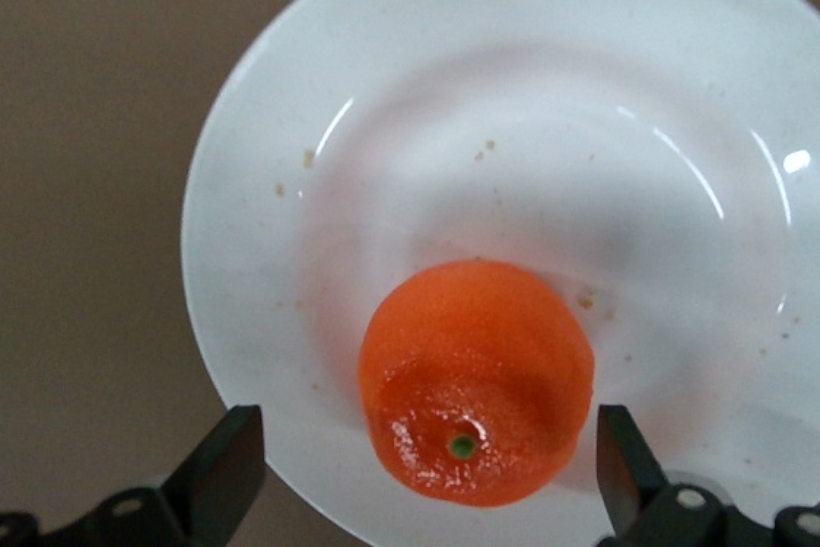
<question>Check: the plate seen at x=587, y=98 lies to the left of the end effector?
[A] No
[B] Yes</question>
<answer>A</answer>
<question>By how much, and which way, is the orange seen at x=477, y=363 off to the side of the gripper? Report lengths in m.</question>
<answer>Right by 0.013 meters.</answer>
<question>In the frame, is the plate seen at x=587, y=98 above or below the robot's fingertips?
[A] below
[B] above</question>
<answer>B</answer>
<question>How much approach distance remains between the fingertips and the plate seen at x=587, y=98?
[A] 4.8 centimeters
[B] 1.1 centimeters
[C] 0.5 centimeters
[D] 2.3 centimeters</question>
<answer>D</answer>
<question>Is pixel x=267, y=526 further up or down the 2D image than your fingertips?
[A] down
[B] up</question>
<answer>A</answer>
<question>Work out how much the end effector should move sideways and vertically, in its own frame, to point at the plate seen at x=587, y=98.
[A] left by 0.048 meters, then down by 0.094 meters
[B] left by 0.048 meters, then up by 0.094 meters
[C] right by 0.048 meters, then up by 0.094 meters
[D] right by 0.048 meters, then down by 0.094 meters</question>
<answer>C</answer>
